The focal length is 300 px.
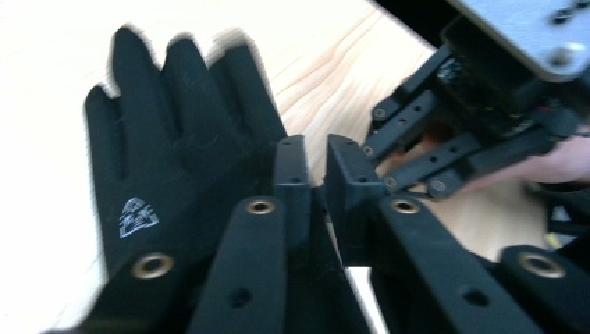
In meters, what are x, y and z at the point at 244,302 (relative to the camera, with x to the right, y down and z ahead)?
(-0.009, 0.023, 0.052)

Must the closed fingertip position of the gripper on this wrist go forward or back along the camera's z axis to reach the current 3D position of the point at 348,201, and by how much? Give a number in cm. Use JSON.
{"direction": "back", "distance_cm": 2.9}

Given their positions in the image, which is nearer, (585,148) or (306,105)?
(585,148)

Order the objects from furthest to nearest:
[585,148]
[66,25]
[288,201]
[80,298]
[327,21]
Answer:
[327,21], [66,25], [585,148], [80,298], [288,201]

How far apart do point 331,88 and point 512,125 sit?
0.15 metres

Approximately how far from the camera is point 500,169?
0.14m

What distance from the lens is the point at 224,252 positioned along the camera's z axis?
0.06m

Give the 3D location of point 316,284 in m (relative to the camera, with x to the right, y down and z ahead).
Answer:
(0.006, 0.033, 0.084)

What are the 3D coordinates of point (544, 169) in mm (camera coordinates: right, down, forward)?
(138, 1, 164)

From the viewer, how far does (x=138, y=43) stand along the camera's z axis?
0.640 ft

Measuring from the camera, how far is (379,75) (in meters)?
0.30

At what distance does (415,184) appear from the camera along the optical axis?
5.64 inches

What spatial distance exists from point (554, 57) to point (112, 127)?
0.638 feet

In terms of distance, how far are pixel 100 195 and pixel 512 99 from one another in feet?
0.59

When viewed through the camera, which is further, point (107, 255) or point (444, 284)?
point (107, 255)

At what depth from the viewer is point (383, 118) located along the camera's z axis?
15.9 cm

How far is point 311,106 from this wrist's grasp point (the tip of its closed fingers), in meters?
0.14

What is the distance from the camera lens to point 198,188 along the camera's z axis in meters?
0.15

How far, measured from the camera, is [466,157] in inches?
5.36

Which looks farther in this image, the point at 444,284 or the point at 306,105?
the point at 306,105

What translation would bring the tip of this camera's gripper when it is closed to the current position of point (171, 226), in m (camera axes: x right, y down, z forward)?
(-0.065, 0.020, 0.021)

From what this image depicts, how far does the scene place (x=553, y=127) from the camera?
127 mm

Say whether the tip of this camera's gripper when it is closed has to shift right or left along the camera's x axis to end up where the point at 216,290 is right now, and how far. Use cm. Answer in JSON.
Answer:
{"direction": "left", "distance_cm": 2.4}

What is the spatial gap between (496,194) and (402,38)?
0.21 metres

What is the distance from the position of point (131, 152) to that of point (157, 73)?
2.49 inches

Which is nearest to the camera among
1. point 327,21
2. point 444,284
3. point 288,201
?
point 444,284

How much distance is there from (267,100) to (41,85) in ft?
0.41
